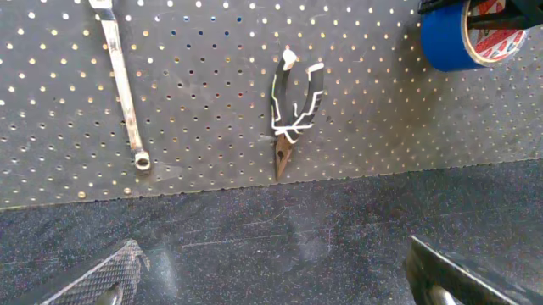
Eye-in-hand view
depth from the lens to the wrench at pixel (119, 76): around 281 mm
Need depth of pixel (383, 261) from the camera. around 279 mm
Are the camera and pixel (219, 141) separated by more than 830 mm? nope
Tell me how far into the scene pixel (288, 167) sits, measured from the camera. around 378 mm
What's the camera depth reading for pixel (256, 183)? around 379 mm
